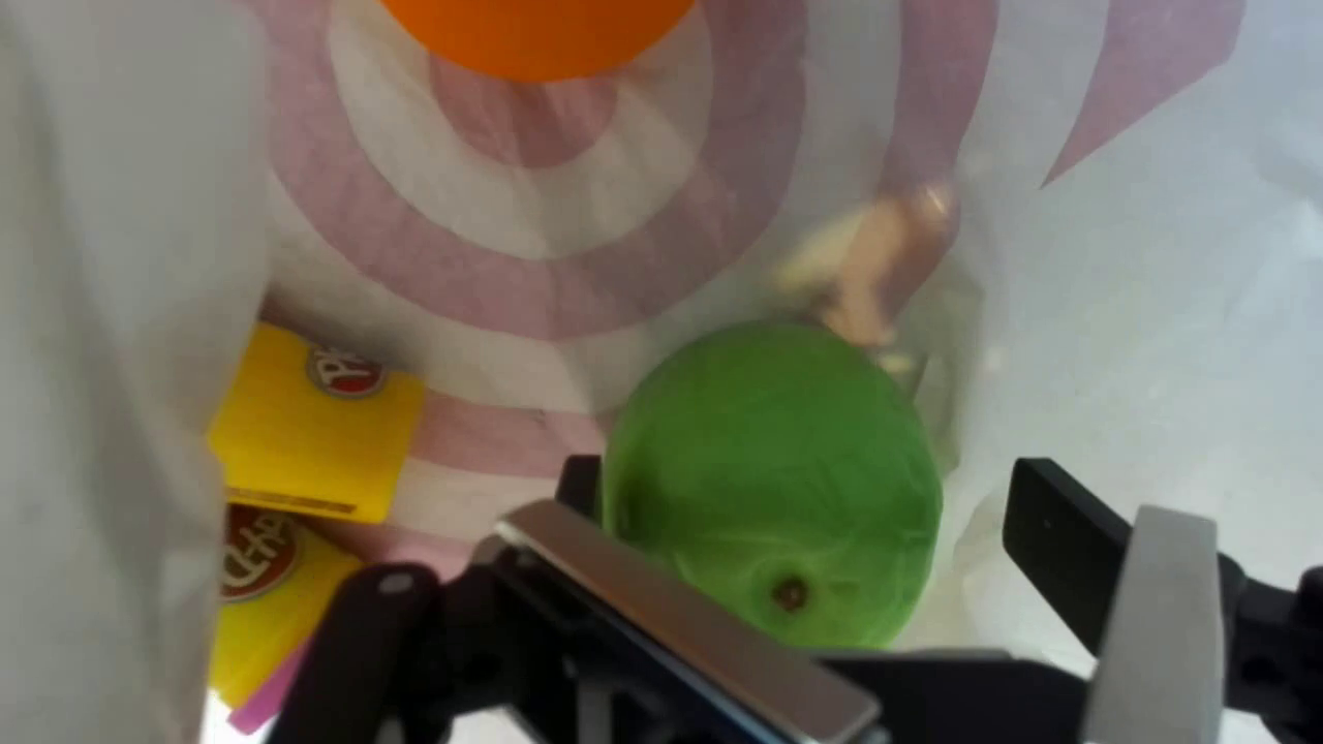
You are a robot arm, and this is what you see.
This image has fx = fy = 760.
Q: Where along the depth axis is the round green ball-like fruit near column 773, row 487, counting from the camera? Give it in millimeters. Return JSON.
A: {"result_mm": 139}
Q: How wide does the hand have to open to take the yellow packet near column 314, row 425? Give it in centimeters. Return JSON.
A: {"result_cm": 4.0}
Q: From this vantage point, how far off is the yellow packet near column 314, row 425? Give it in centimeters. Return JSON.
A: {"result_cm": 16.5}
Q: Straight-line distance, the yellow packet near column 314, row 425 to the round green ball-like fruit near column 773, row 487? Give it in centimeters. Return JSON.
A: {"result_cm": 10.0}
